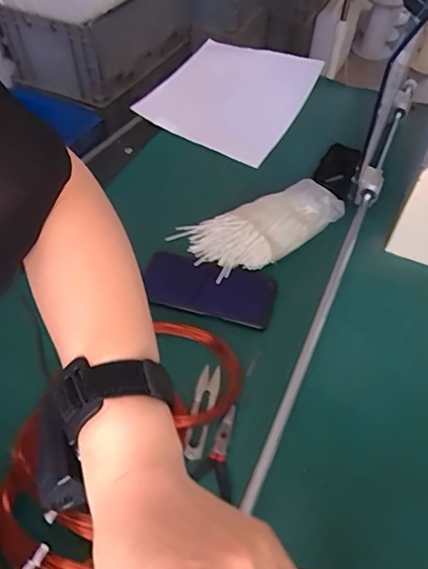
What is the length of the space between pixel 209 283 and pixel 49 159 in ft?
1.074

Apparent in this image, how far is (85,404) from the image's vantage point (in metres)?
0.262

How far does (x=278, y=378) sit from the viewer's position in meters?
0.813

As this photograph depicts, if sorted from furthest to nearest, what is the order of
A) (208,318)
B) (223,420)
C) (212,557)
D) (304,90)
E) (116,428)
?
(304,90) > (208,318) > (223,420) > (116,428) > (212,557)

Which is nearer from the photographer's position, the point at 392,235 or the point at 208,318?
the point at 208,318

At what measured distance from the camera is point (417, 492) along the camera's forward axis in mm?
735

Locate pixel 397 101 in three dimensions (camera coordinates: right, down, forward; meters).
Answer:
(0.323, -0.322, 0.818)

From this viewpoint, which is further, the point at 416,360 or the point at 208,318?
the point at 416,360

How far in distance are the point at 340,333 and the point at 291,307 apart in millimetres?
90

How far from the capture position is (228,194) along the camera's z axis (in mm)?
748

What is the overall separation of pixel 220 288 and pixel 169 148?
0.986ft

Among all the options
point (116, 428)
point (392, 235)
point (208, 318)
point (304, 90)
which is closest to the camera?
point (116, 428)

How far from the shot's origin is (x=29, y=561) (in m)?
0.401

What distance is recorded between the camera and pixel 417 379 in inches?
28.92

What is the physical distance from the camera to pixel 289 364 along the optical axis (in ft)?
2.642

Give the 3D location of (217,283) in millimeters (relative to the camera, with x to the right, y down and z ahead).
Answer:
(5, -1, 605)

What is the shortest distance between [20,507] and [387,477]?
561 mm

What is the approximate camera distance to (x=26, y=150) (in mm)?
287

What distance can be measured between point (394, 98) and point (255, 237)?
1.386 ft

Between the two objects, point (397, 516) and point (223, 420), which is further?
point (397, 516)

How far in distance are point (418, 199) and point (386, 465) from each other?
0.431 m

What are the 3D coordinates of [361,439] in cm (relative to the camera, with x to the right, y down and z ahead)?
(24.0, 25.1, 78.1)

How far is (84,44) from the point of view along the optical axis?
1528 millimetres
